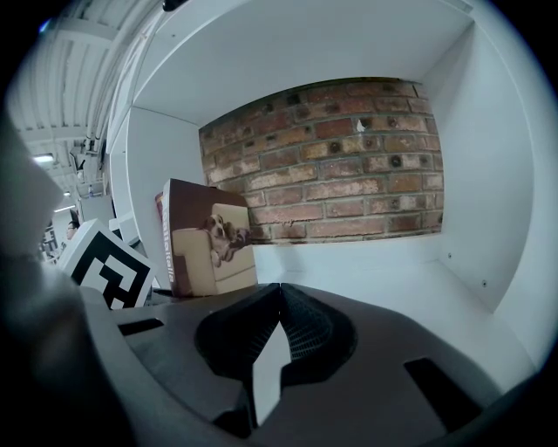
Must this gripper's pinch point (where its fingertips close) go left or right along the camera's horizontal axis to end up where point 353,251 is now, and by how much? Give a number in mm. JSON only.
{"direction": "right", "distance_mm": 200}

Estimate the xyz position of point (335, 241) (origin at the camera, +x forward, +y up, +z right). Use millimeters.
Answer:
(394, -65, 174)

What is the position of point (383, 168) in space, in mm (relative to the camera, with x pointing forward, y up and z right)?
(301, 145, 290)

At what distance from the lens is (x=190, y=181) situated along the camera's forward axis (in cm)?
33.6

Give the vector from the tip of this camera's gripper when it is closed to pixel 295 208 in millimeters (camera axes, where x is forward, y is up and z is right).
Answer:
(303, 92, 55)

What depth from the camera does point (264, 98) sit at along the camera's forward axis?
1.121 ft

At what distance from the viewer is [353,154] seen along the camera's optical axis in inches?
12.52

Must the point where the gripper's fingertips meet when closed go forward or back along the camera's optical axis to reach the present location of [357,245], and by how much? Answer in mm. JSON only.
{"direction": "forward", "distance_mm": 205}

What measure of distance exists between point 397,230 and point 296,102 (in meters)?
0.50

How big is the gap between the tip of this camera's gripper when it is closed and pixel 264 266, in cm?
31.3

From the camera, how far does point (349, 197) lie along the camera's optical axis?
1.158ft

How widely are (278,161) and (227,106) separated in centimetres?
22.8

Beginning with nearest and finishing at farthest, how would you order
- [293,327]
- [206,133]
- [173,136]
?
1. [293,327]
2. [173,136]
3. [206,133]

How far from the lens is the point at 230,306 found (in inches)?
2.53

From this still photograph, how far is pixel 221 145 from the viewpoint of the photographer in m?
0.43

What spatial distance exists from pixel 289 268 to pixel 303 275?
0.157 ft

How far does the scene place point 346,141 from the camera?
314mm

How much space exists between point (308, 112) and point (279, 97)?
0.11 m

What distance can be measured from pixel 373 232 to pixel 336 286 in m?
0.20

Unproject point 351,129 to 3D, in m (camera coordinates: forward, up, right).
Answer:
(0.300, 0.255, 0.201)

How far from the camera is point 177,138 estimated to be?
284mm

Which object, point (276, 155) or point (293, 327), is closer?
point (293, 327)

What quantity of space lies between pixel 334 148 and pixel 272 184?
21.4 cm

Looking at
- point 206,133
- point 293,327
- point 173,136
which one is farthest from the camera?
point 206,133

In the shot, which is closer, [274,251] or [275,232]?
[274,251]

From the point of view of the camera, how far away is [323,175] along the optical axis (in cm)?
36.0

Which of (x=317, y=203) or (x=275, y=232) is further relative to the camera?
(x=275, y=232)
